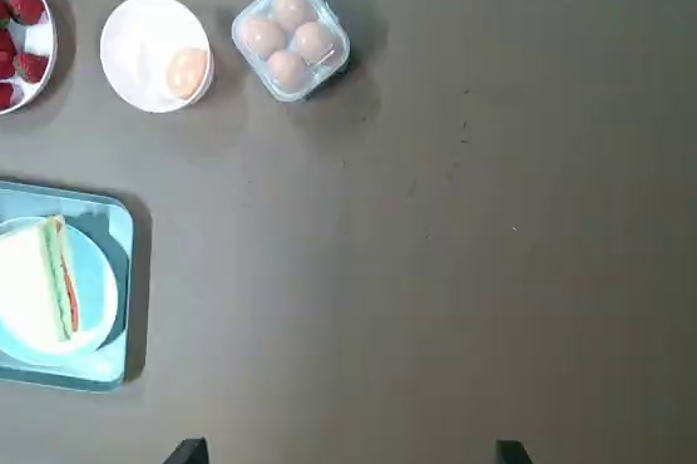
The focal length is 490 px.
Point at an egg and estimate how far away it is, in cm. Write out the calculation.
Position in the image: (262, 35)
Edges: (249, 48), (274, 22)
Size in pixels = sqrt((274 - 249)**2 + (48 - 22)**2) = 36 px
Physical size ~ 3.7 cm
Depth = focal length * physical size / size in pixels = 490 * 3.7 / 36 = 50.4 cm
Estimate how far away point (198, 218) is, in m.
0.589
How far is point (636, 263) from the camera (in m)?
0.591
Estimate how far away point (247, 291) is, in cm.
60.5
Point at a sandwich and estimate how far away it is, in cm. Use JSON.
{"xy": [25, 262], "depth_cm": 54.9}
